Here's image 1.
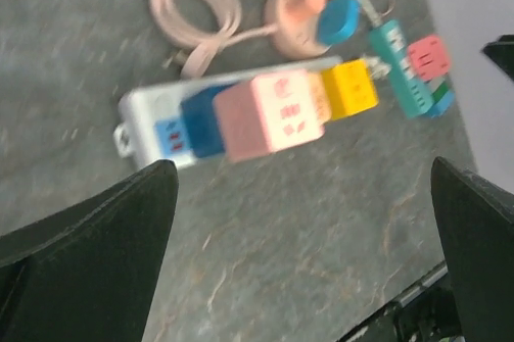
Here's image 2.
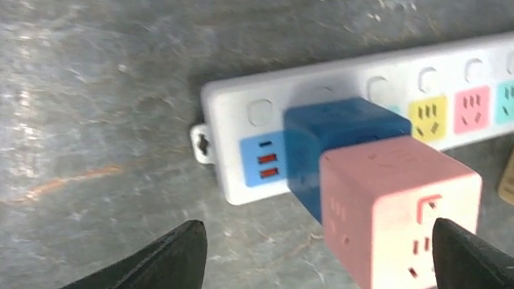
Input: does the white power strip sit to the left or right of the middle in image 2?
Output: right
